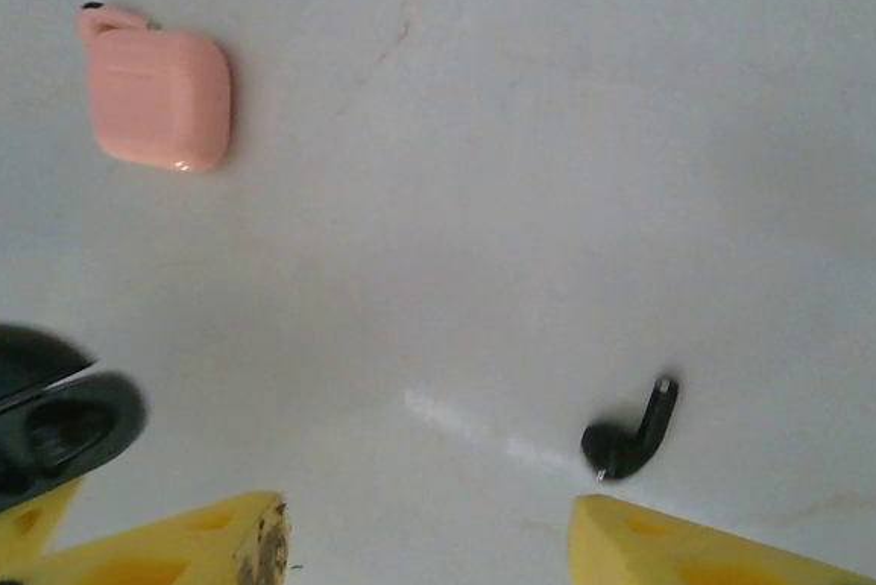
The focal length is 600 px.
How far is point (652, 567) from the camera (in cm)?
6.7
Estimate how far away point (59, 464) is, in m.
0.130
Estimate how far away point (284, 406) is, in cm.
22.2
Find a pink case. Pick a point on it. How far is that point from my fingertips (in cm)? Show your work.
Where the fingertips would meet: at (427, 520), depth ≈ 9.4 cm
Pink case: at (160, 94), depth ≈ 19.1 cm
Ahead = object depth - fingertip depth = 19.1 - 9.4 = 9.7 cm
Right of the fingertips ≈ -8.5 cm
Down from the fingertips ≈ -10.2 cm
Straight-line distance = √(ahead² + right² + down²) = √(9.7² + (-8.5)² + (-10.2)²) = 16.4 cm
